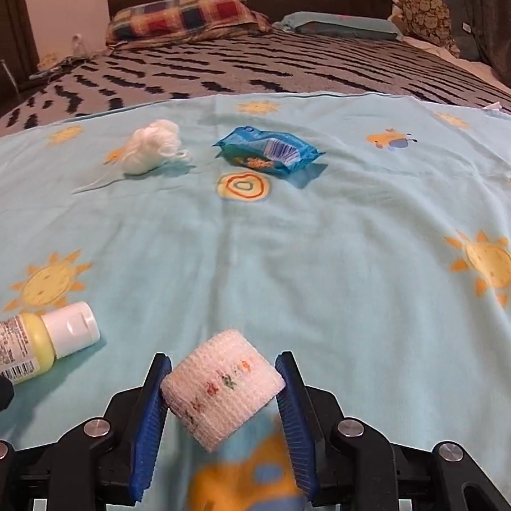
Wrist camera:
the white bandage roll near (220,392) grasp width ... 0.031 m
depth of the white bandage roll near (220,392) ... 0.092 m
